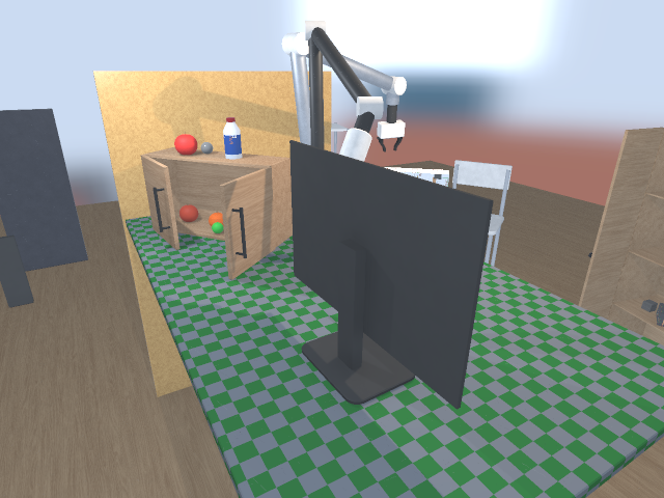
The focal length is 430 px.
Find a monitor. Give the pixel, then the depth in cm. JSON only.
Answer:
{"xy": [387, 272], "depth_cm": 76.0}

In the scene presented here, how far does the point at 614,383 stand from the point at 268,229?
3.345ft

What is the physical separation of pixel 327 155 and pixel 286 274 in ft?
1.823

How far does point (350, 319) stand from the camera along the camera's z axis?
0.853 m

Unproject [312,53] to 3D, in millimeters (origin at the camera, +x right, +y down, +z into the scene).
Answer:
(-56, -567, 1245)

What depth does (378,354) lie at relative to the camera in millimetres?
942

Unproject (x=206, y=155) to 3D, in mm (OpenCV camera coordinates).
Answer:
(-454, -341, 1558)

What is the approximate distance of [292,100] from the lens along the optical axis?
1962 millimetres

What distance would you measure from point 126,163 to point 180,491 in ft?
4.273

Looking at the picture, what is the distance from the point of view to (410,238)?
2.258 ft

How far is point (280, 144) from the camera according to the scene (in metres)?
2.009

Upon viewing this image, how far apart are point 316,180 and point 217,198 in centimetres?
90.7

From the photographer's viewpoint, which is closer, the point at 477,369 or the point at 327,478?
the point at 327,478

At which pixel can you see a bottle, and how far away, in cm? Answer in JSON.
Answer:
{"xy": [232, 139], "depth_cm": 146.8}

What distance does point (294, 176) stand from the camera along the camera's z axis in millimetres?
991

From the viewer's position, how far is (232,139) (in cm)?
146.8

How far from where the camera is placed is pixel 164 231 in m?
1.545

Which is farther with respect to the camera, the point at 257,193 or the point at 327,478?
the point at 257,193

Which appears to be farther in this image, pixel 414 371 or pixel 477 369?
pixel 477 369
